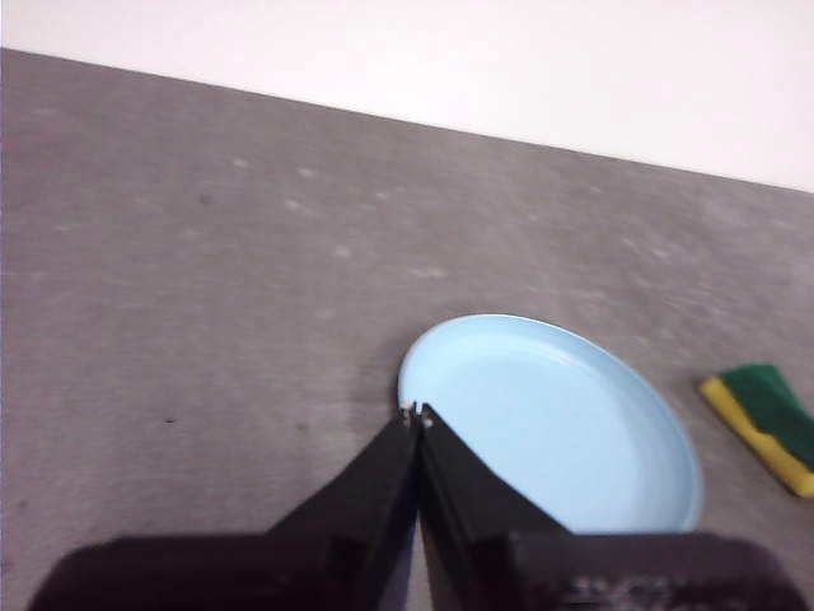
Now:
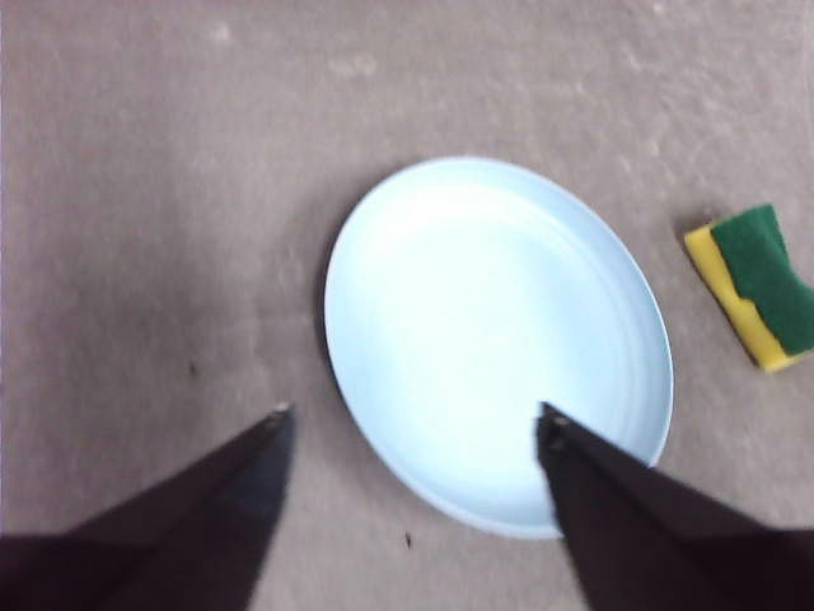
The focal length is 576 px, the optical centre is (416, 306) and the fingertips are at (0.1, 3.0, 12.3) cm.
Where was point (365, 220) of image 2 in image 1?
[432, 341]
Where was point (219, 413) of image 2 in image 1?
[316, 456]
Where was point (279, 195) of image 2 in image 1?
[372, 334]
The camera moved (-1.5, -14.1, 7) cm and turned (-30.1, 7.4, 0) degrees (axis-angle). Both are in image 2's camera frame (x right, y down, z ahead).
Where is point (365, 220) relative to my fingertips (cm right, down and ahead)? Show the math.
In image 1: (432, 341)
Lens distortion: small
With the camera's turn undone = (432, 341) rotated by (30.1, -7.4, 0) degrees = (353, 16)
Parallax in y = 16 - 220 = -204 px
Pixels from centre = 16 - 306 = -290 px
Depth = (focal length · move down - pixels from centre · move ahead) / parallax = (576 · (-14.1) - (-290) · 7) / (-204) = (-8121.6 - (-2030)) / (-204) = -6091.6 / (-204) = 29.9 cm
Right of the camera = (x - centre x) · depth / focal length = (365 - 416) · 29.9 / 576 = -2.6 cm
Down from the camera = (y - centre y) · depth / focal length = (220 - 306) · 29.9 / 576 = -4.5 cm
From the fingertips = (right, down, depth) - fingertips = (-2.6, -4.5, 29.9) - (0.1, 3.0, 12.3) = (-2.7, -7.5, 17.6) cm
If I closed now, would that point be between the fingertips? no
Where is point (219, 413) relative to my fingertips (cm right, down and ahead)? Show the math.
In image 1: (316, 456)
Lens distortion: small
With the camera's turn undone = (316, 456) rotated by (30.1, -7.4, 0) degrees = (235, 146)
Parallax in y = 146 - 413 = -267 px
Pixels from centre = 146 - 306 = -160 px
Depth = (focal length · move down - pixels from centre · move ahead) / parallax = (576 · (-14.1) - (-160) · 7) / (-267) = (-8121.6 - (-1120)) / (-267) = -7001.6 / (-267) = 26.2 cm
Right of the camera = (x - centre x) · depth / focal length = (219 - 416) · 26.2 / 576 = -9.0 cm
Down from the camera = (y - centre y) · depth / focal length = (413 - 306) · 26.2 / 576 = 4.9 cm
From the fingertips = (right, down, depth) - fingertips = (-9.0, 4.9, 26.2) - (0.1, 3.0, 12.3) = (-9.1, 1.9, 13.9) cm
If I closed now, would that point be between the fingertips? no
